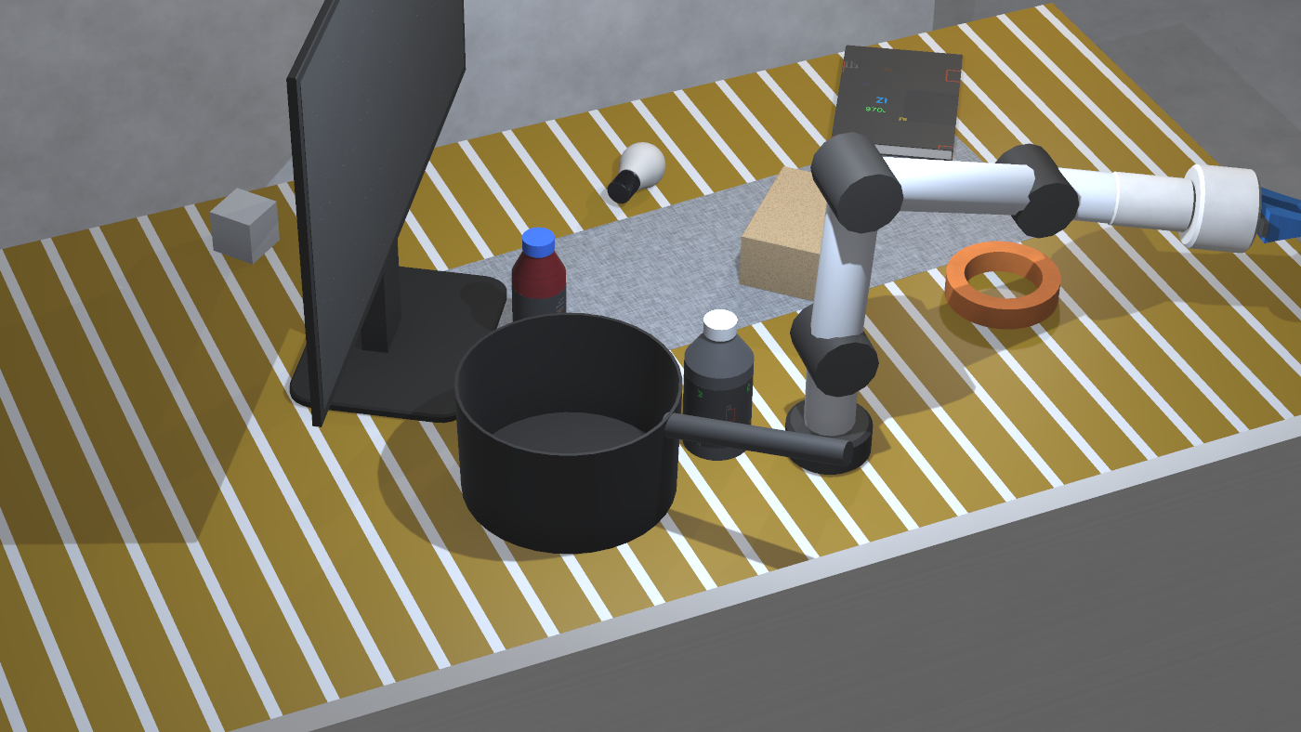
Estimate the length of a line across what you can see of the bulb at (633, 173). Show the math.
True size ≈ 7.2 cm
Opposite edges: (610, 197), (658, 149)
Apparent size = √((658 − 610)² + (197 − 149)²) = 68 px
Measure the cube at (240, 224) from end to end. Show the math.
True size ≈ 7.3 cm
Opposite edges: (210, 214), (279, 237)
Apparent size = √((279 − 210)² + (237 − 214)²) = 73 px
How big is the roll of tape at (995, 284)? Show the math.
True size ≈ 11.0 cm
Opposite edges: (945, 280), (1059, 290)
Apparent size = √((1059 − 945)² + (290 − 280)²) = 114 px
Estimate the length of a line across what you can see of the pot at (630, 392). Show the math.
True size ≈ 18.8 cm
Opposite edges: (603, 315), (670, 507)
Apparent size = √((670 − 603)² + (507 − 315)²) = 203 px
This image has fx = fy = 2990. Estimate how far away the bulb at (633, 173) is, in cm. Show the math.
Depth = focal length × true size ÷ apparent size = 2990 × 7.2 ÷ 68 = 316.6 cm
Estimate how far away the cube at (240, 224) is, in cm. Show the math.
Depth = focal length × true size ÷ apparent size = 2990 × 7.3 ÷ 73 = 299.0 cm
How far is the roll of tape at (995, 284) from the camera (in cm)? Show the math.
Depth = focal length × true size ÷ apparent size = 2990 × 11.0 ÷ 114 = 288.5 cm
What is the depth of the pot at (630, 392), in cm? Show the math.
Depth = focal length × true size ÷ apparent size = 2990 × 18.8 ÷ 203 = 276.9 cm
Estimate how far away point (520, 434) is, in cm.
272.7
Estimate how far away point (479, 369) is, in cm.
266.9
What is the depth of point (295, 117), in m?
2.340
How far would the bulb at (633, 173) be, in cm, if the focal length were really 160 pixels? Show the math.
Depth = focal length × true size ÷ apparent size = 160 × 7.2 ÷ 68 = 16.9 cm
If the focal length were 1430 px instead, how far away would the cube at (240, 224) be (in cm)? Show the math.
Depth = focal length × true size ÷ apparent size = 1430 × 7.3 ÷ 73 = 143.0 cm
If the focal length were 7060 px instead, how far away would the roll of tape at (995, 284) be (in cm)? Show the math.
Depth = focal length × true size ÷ apparent size = 7060 × 11.0 ÷ 114 = 681.2 cm
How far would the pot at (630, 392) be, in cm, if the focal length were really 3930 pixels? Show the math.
Depth = focal length × true size ÷ apparent size = 3930 × 18.8 ÷ 203 = 364.0 cm
